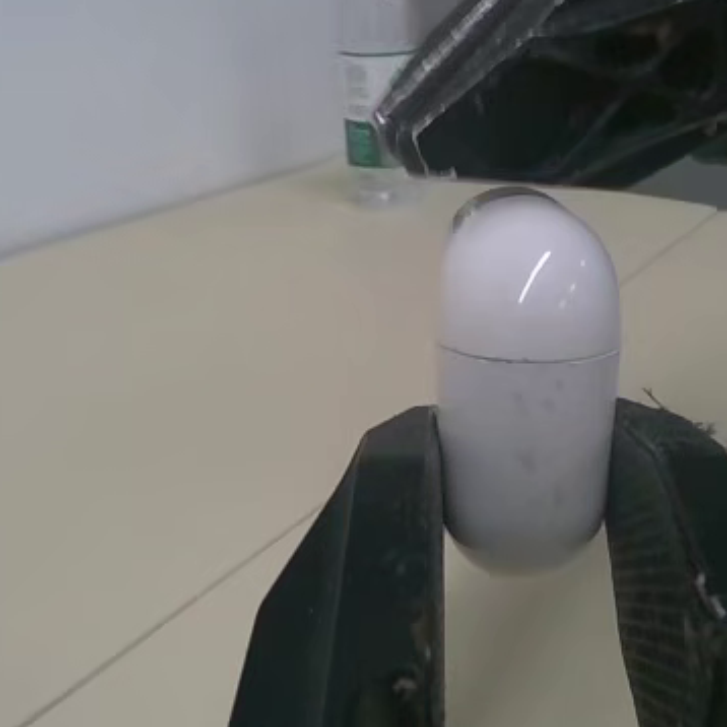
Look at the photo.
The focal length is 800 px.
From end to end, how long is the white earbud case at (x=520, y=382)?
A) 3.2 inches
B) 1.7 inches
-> B) 1.7 inches
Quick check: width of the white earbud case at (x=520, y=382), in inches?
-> 0.7 inches
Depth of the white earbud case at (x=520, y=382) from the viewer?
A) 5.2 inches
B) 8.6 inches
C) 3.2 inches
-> C) 3.2 inches
